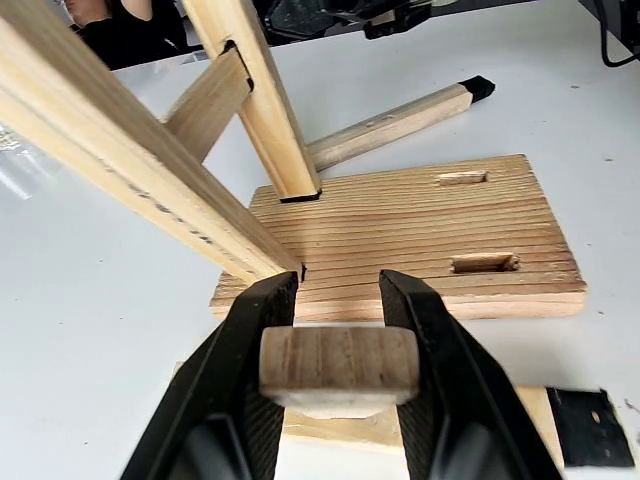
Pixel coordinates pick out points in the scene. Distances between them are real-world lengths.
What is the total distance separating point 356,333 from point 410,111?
11.75 inches

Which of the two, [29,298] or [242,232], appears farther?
[29,298]

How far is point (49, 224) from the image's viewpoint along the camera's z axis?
355 mm

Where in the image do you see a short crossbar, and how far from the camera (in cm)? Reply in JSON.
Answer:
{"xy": [339, 365], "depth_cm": 6.2}

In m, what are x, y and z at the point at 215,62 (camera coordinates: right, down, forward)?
(-0.066, -0.113, 0.175)

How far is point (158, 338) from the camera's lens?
22.5 cm

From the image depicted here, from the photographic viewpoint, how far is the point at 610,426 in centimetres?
13.4

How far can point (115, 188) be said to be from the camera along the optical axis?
11.7cm

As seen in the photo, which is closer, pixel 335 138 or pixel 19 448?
pixel 19 448

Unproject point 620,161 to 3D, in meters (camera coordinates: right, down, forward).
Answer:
(0.230, -0.078, 0.239)

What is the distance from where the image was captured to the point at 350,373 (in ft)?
0.200

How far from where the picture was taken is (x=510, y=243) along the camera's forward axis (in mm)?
188

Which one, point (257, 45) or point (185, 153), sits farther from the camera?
point (257, 45)

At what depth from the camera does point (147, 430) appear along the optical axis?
0.051 metres

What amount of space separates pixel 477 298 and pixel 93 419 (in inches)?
9.92

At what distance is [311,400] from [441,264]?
148mm

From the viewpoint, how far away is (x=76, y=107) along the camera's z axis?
9.0cm

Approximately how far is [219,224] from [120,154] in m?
0.047
